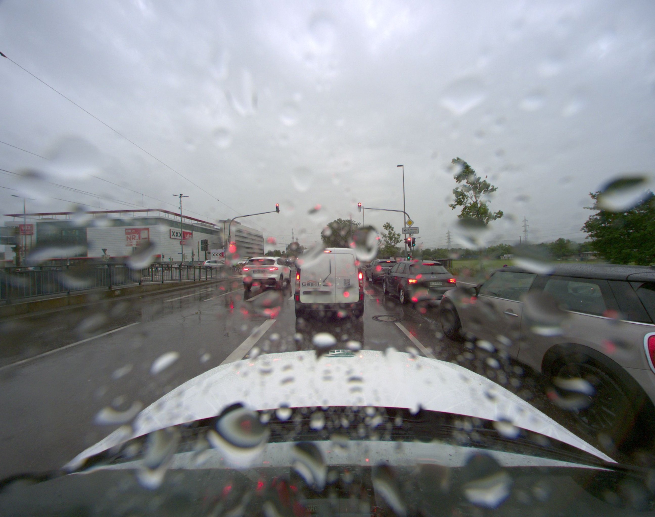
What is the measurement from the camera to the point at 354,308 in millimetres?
5837

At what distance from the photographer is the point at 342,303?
5913 millimetres

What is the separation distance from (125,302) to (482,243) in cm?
1930

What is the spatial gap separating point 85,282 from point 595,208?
158ft

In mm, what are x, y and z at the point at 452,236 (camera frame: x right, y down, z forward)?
(10767, -1821, 21841)

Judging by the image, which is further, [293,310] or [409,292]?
[409,292]

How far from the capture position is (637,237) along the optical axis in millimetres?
31249

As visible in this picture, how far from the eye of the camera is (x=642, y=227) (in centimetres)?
2970

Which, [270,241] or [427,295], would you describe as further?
[270,241]

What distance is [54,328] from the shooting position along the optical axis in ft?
24.0

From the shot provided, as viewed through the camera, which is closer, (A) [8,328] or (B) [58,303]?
(A) [8,328]

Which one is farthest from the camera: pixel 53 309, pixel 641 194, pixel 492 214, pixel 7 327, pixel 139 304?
pixel 641 194

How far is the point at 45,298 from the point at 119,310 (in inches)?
98.4

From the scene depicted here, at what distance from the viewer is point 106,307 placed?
806 centimetres

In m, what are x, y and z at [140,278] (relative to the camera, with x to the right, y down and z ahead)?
(-8.45, 0.94, 10.80)

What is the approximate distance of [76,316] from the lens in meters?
7.79

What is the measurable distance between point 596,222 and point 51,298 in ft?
153

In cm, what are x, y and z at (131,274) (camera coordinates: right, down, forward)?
(-845, 74, 1034)

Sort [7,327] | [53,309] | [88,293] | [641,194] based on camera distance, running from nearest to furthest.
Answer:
[7,327] → [53,309] → [88,293] → [641,194]

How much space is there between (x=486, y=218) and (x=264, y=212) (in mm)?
18070

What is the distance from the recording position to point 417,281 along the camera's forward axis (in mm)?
7359

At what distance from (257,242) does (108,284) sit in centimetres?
566

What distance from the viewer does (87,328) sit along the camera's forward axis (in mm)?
8349
